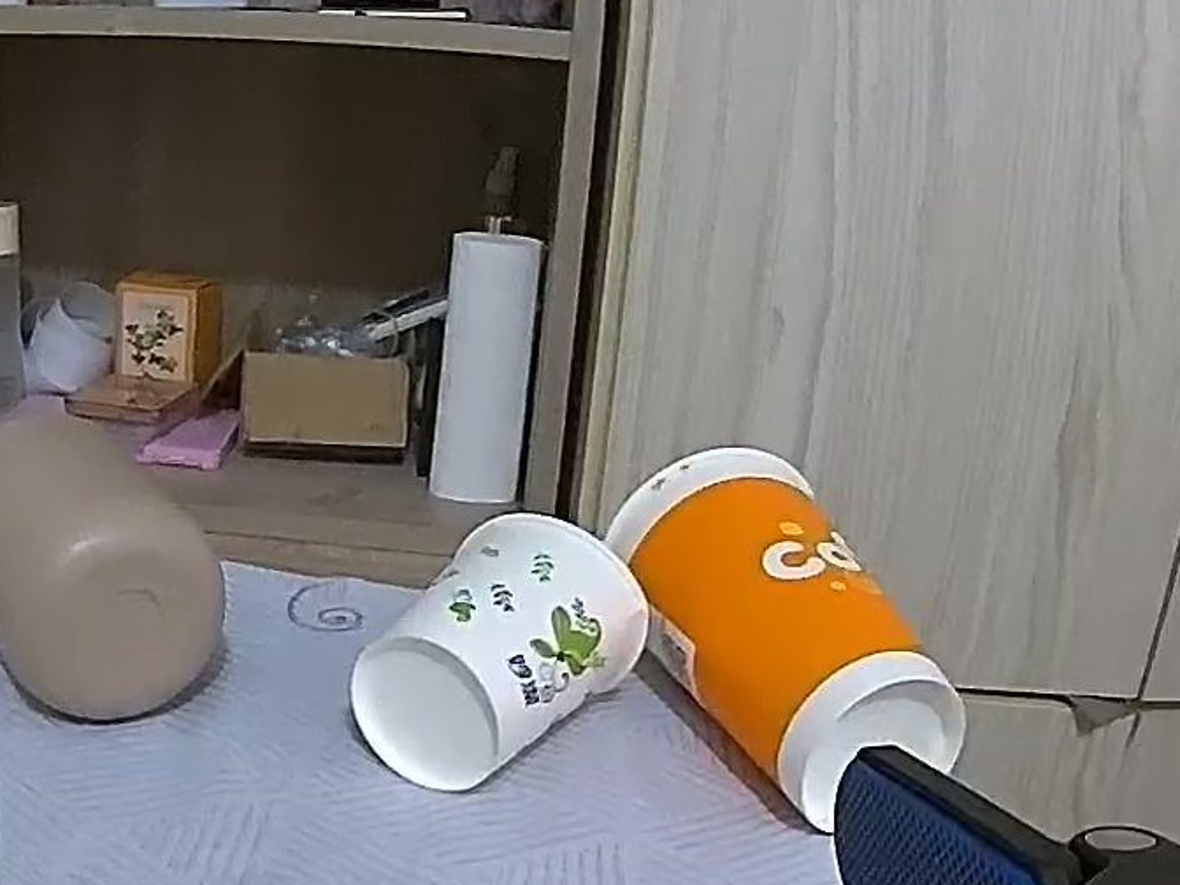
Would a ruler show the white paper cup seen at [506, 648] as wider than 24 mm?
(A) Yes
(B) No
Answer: (A) Yes
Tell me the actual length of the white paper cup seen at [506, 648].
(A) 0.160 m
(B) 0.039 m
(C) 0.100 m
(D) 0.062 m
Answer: (C) 0.100 m
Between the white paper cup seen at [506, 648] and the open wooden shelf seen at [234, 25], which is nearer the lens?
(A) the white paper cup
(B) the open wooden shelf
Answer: (A) the white paper cup
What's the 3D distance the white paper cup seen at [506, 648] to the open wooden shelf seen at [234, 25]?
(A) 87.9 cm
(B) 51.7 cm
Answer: (B) 51.7 cm
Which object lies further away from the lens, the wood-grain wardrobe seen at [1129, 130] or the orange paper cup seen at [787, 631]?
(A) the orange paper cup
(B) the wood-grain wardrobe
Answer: (B) the wood-grain wardrobe
